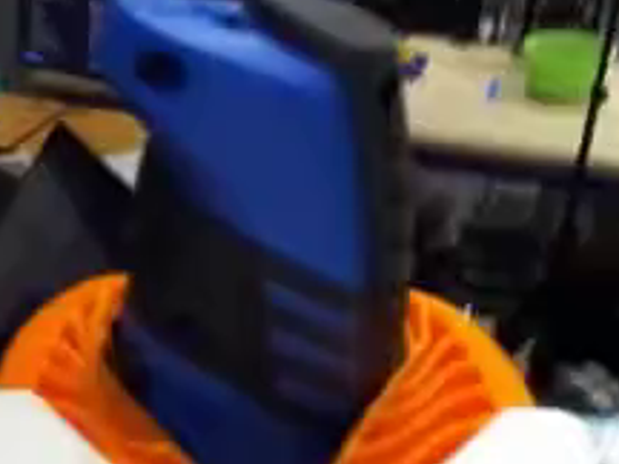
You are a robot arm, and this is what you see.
distance camera to the point at (531, 284): 2.67 meters
point-to-point distance the point at (531, 284)–the point at (480, 158): 0.62 meters
the point at (1, 353) distance to camera: 0.97 meters
point-to-point distance the point at (588, 156)–the point at (580, 101): 0.40 meters
depth to the point at (540, 104): 2.48 meters
